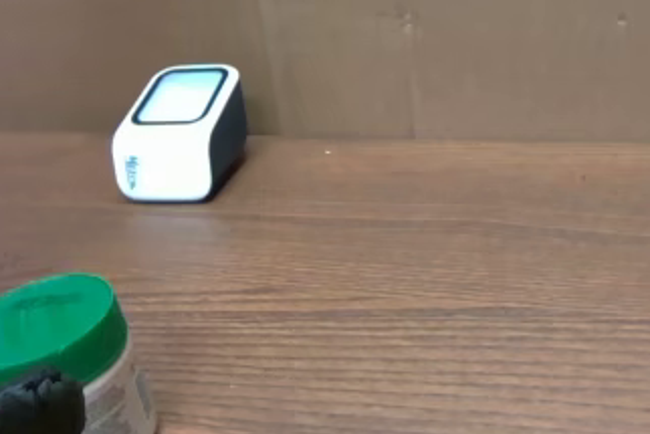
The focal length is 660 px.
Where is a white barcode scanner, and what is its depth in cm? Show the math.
Location: (184, 130)
Edges: (116, 133), (245, 133)
Size in pixels = 245 - 116 = 129 px
Real size ~ 11.1 cm
Depth = focal length * real size / size in pixels = 660 * 11.1 / 129 = 56.8 cm
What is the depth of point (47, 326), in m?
0.286
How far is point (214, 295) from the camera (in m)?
0.442
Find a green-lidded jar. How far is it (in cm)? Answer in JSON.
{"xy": [49, 326], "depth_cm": 28.6}
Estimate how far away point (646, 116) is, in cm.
59.6
